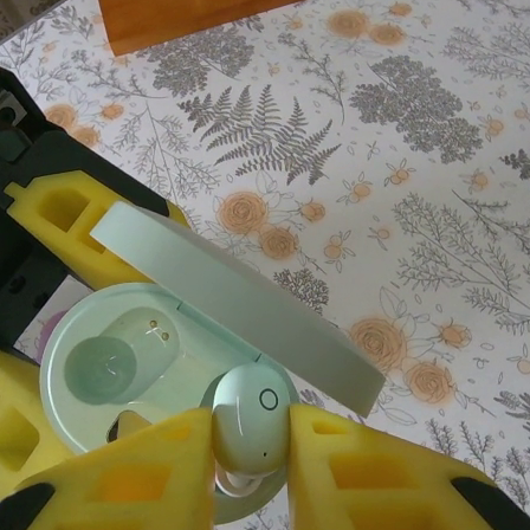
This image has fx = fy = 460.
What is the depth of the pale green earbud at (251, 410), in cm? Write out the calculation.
True span ≈ 2.5 cm
Edges: (251, 363), (251, 489)
Span in the image = 489 − 363 = 126 px
Distance from the camera = focal length × true span ÷ span in the image = 460 × 2.5 ÷ 126 = 9.1 cm
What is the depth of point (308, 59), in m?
0.448
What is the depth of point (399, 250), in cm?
35.4
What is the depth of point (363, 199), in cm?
37.6
